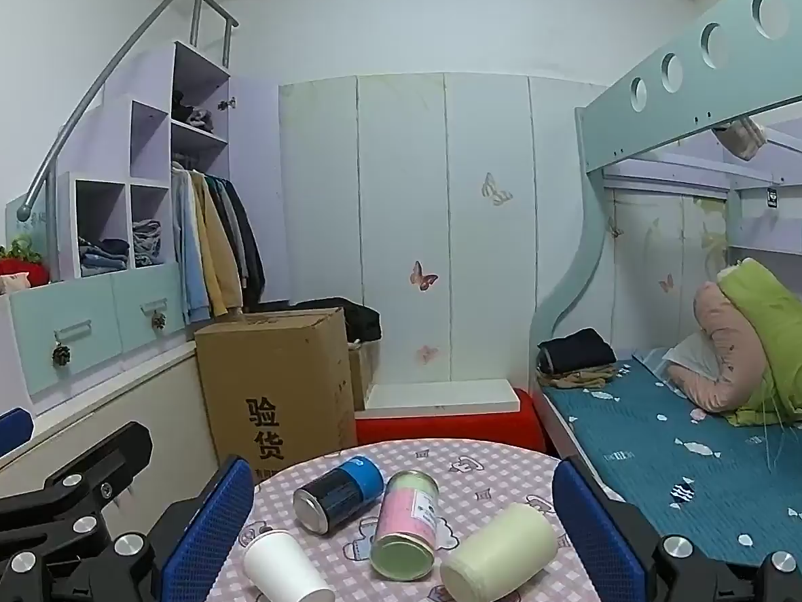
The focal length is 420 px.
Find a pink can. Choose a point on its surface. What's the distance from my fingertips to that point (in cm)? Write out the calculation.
Where the fingertips would meet: pixel (404, 463), depth ≈ 12.9 cm
Pink can: pixel (403, 550), depth ≈ 38.6 cm
Forward = object depth - fingertip depth = 38.6 - 12.9 = 25.7 cm
Right of the fingertips ≈ 0.1 cm
Down from the fingertips ≈ 16.7 cm
Distance = sqrt(forward^2 + right^2 + down^2) = sqrt(25.7^2 + 0.1^2 + 16.7^2) = 30.6 cm
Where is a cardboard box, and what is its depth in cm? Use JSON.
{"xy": [274, 372], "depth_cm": 121.8}
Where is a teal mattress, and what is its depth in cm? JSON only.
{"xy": [746, 492], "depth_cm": 76.6}
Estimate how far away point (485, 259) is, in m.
1.805
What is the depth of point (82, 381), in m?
0.844
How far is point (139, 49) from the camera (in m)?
1.237
